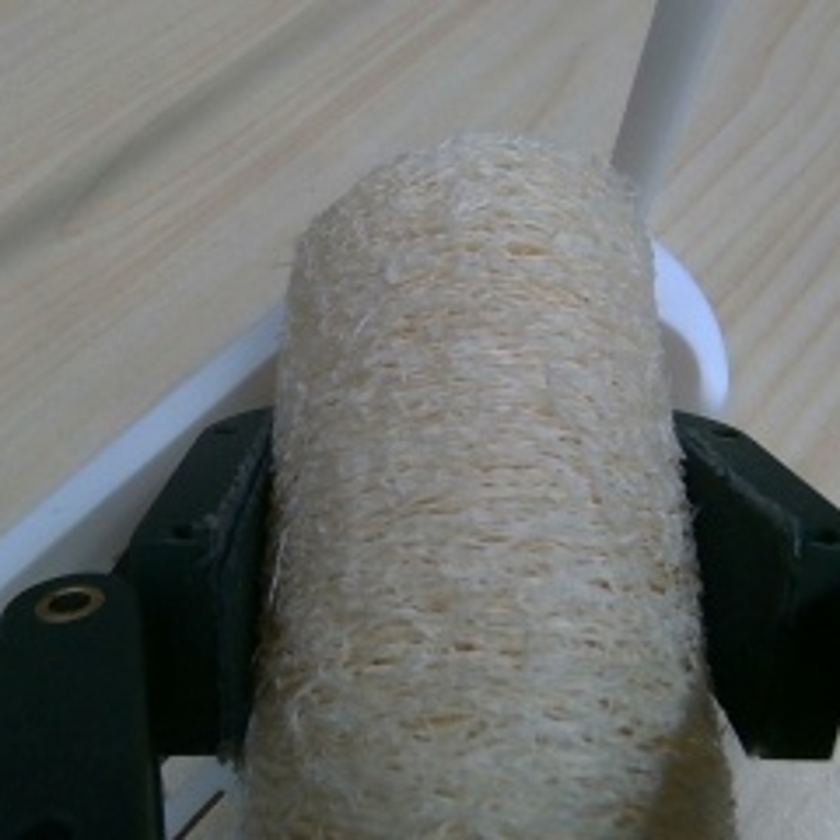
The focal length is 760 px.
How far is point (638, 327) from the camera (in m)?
0.07
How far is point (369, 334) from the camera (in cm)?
6.8
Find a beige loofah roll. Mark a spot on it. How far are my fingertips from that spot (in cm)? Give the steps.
Where the fingertips would meet: at (464, 470), depth ≈ 11.4 cm
Beige loofah roll: at (484, 708), depth ≈ 5.2 cm
Ahead = object depth − fingertip depth = 5.2 − 11.4 = -6.2 cm
Right of the fingertips ≈ -0.4 cm
Down from the fingertips ≈ 1.2 cm
Straight-line distance = √(ahead² + right² + down²) = √((-6.2)² + (-0.4)² + 1.2²) = 6.3 cm
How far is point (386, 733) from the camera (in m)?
0.05
